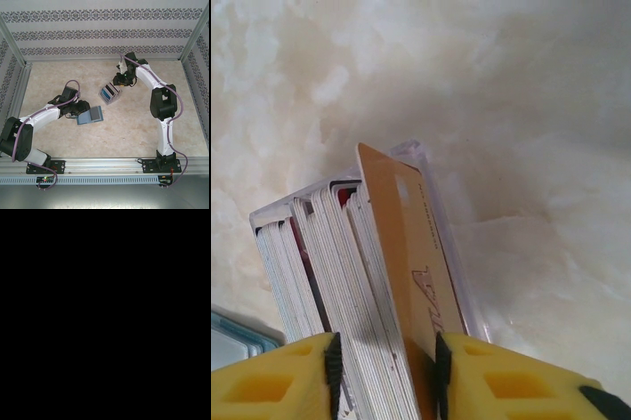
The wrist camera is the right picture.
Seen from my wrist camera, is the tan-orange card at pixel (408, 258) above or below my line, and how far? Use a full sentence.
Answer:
The gripper's vertical error to the tan-orange card at pixel (408, 258), expressed in its own frame, is 1.8 centimetres up.
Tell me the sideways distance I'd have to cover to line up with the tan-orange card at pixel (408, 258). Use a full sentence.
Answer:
The horizontal offset in the image from the tool tip to the tan-orange card at pixel (408, 258) is 0.6 centimetres to the right.
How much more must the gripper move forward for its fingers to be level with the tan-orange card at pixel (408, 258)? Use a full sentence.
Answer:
The approach-axis offset between the TCP and the tan-orange card at pixel (408, 258) is 1.7 centimetres.
